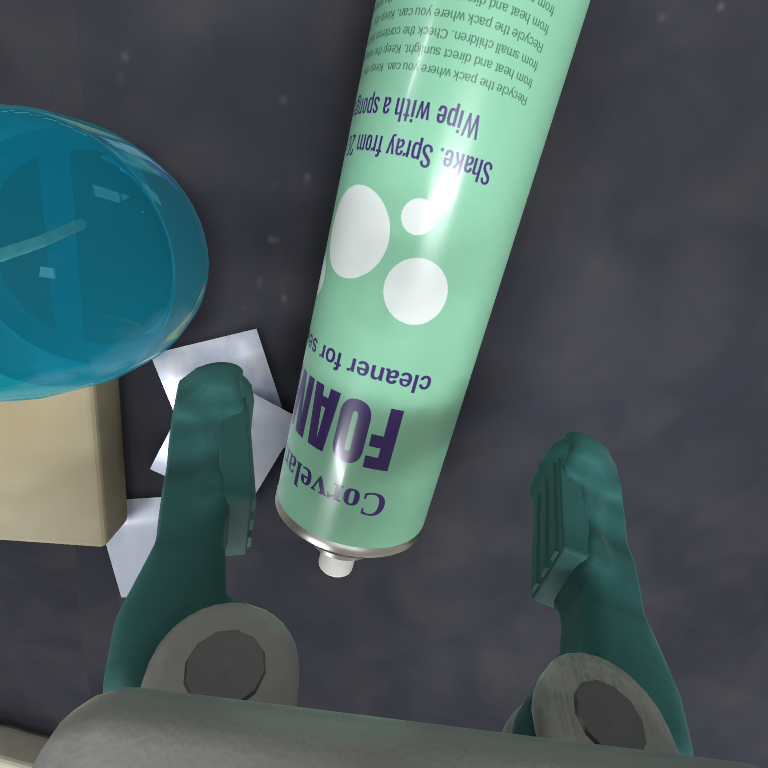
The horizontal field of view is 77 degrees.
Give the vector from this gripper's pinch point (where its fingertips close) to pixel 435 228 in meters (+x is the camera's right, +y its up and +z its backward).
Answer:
(0.012, 0.059, -0.021)

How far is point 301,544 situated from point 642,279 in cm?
21.3

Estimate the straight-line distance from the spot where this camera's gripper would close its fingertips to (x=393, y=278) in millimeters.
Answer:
52

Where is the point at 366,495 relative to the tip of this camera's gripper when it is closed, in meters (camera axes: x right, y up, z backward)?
(-0.010, -0.028, -0.050)

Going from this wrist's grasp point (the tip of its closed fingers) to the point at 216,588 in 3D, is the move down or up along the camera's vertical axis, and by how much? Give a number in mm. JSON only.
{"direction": "down", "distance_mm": 17}

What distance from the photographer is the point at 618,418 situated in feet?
0.785

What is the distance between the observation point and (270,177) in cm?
19.7

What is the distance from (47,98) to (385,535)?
0.698 feet

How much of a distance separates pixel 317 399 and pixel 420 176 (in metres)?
0.081

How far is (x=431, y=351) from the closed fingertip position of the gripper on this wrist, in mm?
43

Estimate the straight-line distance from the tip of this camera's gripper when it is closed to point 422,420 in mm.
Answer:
45

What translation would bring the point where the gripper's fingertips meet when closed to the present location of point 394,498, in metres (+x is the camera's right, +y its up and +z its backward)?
(0.000, -0.030, -0.053)

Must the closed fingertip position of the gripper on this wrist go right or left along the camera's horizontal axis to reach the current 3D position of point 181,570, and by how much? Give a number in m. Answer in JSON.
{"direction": "left", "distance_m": 0.033}

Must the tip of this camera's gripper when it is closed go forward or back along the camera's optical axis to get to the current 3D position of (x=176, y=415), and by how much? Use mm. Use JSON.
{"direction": "back", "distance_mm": 26}

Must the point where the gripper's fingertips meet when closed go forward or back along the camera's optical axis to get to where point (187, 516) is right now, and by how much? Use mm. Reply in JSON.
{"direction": "back", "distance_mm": 45}

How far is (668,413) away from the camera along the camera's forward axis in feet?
0.785

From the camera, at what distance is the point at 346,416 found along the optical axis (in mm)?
165

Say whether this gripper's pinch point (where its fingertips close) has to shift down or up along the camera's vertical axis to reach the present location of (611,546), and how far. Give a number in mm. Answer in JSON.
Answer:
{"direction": "down", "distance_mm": 20}

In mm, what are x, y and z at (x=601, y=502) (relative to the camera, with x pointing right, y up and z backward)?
(47, -26, -103)

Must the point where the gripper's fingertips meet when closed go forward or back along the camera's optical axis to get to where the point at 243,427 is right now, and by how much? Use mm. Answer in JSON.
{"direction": "back", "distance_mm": 25}
